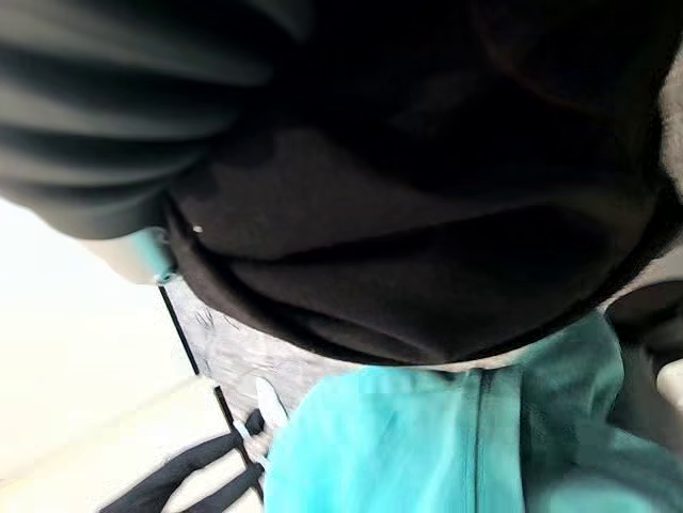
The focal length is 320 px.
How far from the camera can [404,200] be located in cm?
7.5

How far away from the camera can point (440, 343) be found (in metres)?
0.083

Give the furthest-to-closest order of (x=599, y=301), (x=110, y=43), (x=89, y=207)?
(x=599, y=301)
(x=89, y=207)
(x=110, y=43)

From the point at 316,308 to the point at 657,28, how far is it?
0.318 feet

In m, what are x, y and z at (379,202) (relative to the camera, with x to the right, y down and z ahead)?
(0.011, -0.015, 0.075)

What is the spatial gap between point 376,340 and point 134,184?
6.5 cm

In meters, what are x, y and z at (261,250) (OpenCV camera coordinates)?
(-0.016, -0.004, 0.074)

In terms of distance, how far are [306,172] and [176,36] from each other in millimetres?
37

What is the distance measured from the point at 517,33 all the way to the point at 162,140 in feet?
0.242

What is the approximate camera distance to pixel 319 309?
7.8cm

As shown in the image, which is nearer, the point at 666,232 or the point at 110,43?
the point at 110,43

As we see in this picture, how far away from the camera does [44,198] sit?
0.199 ft

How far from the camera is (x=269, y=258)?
0.247ft

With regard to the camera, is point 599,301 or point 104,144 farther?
point 599,301

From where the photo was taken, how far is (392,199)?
0.075 meters

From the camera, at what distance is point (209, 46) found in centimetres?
4.7

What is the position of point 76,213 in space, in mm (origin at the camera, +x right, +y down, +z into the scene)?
(-53, -11, 66)

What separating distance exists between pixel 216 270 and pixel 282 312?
0.019 metres

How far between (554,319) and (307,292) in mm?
74

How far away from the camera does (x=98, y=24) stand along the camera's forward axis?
40 mm

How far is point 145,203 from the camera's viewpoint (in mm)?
69

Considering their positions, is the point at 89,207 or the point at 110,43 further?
the point at 89,207

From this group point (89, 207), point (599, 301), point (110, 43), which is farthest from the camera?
point (599, 301)
